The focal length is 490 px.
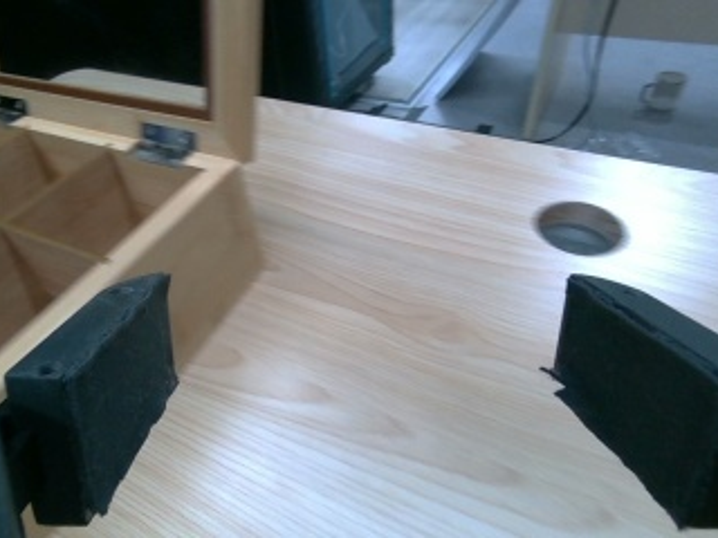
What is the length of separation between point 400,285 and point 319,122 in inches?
7.75

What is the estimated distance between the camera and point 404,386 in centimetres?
22.6

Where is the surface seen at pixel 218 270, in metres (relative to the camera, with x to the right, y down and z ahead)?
(-0.071, 0.001, 0.242)

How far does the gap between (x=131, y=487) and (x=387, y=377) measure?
120 mm

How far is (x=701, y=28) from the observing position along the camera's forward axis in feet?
4.185

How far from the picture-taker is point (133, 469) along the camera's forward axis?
0.664 ft

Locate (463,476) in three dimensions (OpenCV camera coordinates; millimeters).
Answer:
(41, 82, 196)

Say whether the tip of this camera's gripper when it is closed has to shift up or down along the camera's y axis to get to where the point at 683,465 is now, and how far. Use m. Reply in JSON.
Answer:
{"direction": "down", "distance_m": 0.021}

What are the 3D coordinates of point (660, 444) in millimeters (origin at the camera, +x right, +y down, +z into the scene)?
(44, 26, 75)

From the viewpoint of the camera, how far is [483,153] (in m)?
0.358

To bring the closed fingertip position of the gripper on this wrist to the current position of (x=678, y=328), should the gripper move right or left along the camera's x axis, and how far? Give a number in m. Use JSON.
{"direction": "right", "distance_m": 0.047}

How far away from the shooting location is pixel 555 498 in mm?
189

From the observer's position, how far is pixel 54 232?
0.758ft

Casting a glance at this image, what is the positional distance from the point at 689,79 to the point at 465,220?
1.962 metres

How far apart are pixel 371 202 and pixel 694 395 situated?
0.266 m

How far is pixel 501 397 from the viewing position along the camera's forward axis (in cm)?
21.9

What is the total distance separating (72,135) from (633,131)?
5.665 feet

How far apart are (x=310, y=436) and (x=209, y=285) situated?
88 mm

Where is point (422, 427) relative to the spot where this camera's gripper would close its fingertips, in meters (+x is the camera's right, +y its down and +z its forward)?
(0.026, 0.061, 0.099)

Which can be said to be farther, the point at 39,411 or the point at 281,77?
the point at 281,77

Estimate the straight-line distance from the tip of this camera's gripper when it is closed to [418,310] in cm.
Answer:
14.9

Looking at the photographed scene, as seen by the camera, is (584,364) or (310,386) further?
(310,386)

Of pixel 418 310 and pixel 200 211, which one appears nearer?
pixel 200 211

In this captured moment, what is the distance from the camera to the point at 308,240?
30.1 cm

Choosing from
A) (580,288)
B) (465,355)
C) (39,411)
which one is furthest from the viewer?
(465,355)

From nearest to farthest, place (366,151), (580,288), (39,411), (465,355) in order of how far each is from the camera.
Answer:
1. (39,411)
2. (580,288)
3. (465,355)
4. (366,151)

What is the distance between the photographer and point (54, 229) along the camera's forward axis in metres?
0.231
